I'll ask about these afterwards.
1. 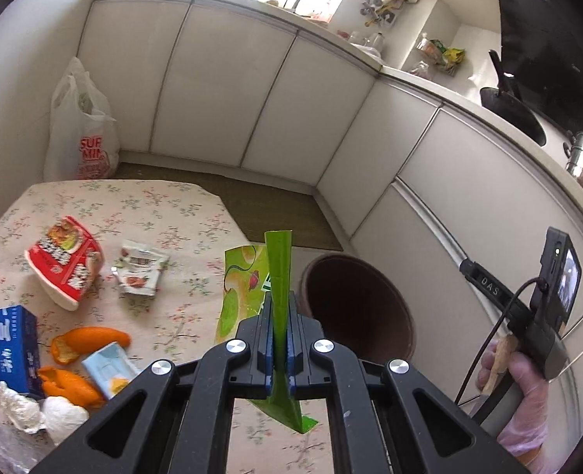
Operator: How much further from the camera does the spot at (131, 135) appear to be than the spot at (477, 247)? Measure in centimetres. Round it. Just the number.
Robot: 24
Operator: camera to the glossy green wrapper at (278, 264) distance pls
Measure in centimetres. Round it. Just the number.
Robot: 9
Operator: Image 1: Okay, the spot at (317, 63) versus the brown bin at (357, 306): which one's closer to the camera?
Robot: brown bin at (357, 306)
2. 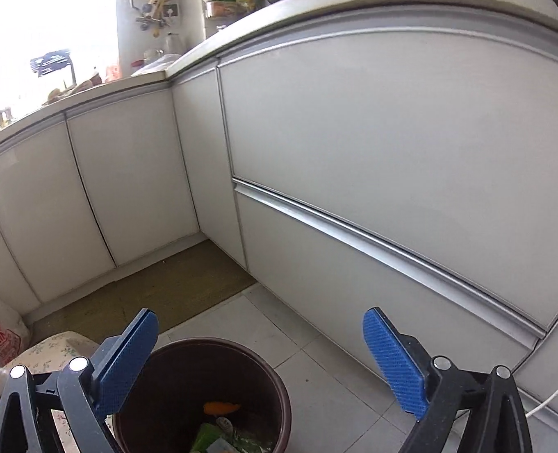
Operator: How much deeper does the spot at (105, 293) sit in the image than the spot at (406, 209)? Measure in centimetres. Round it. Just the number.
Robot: 54
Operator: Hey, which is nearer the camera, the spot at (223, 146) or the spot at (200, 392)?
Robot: spot at (200, 392)
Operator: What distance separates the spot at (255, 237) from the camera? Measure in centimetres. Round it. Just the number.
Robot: 68
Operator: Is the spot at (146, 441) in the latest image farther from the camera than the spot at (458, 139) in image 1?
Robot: no
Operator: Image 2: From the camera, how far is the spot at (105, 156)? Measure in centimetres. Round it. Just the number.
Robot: 71
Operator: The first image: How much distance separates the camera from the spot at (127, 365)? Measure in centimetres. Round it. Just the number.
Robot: 18
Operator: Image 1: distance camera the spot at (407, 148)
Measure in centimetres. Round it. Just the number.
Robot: 72
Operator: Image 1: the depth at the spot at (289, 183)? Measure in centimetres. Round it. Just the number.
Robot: 115
